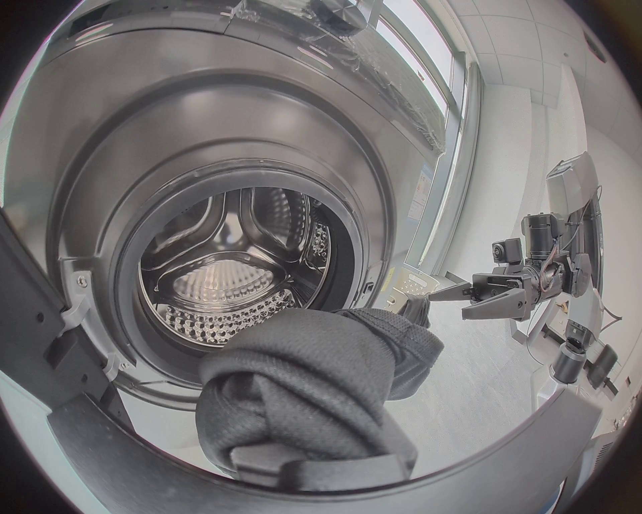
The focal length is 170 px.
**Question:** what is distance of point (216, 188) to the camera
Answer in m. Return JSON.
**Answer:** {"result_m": 0.114}

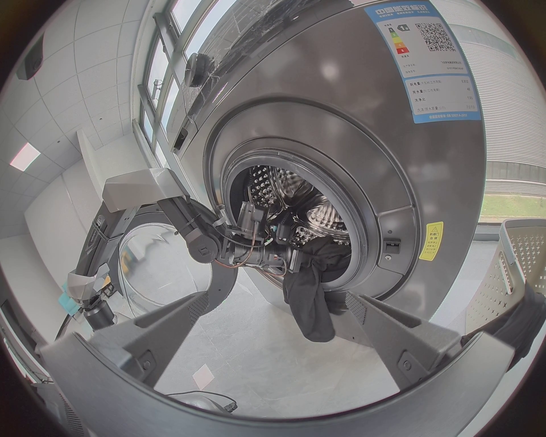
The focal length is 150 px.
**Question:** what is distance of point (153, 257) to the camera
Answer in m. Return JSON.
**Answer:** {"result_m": 0.350}

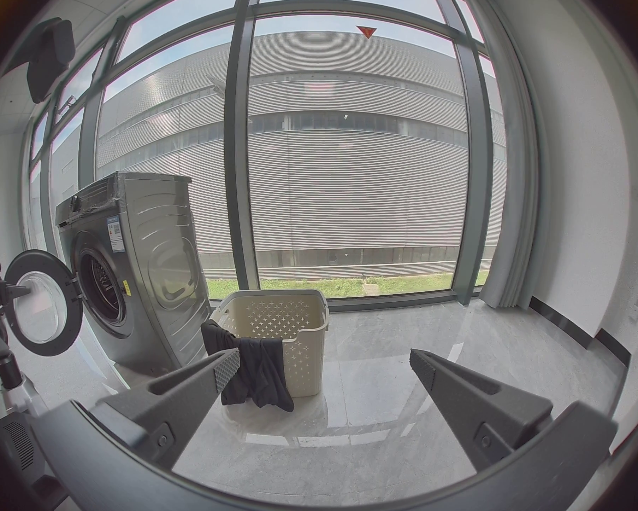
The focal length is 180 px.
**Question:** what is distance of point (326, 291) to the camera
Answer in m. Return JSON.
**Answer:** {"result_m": 1.185}

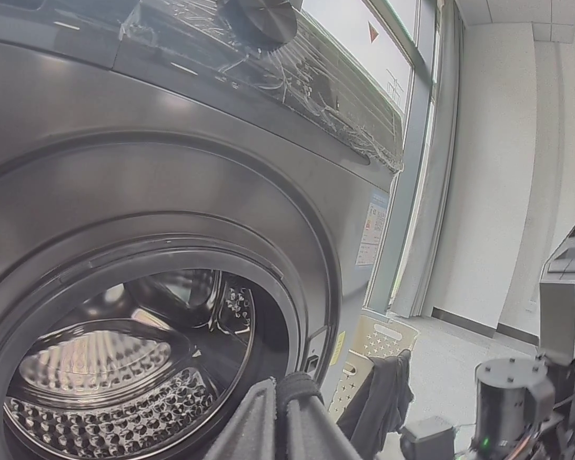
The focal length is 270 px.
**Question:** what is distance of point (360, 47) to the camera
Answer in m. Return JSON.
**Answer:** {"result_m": 1.357}

